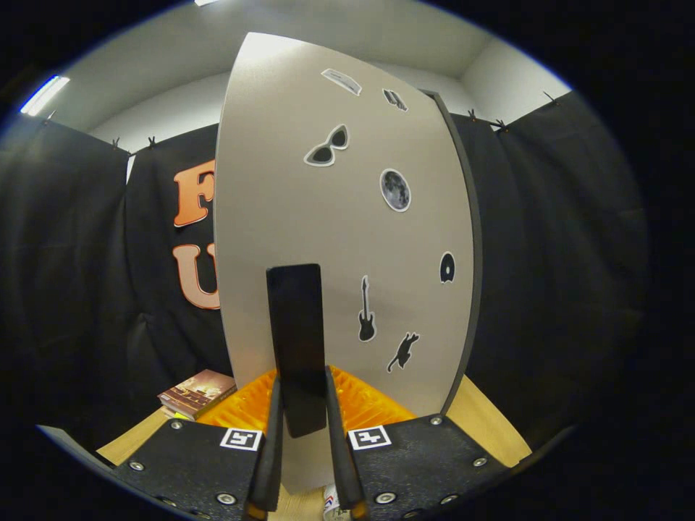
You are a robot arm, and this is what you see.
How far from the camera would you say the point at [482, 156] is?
36 inches.

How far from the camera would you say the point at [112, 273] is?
24 inches.

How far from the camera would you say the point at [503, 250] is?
36 inches.

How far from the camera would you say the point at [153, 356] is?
26 inches.

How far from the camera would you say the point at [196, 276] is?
30 inches.

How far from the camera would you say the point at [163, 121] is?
30 inches.

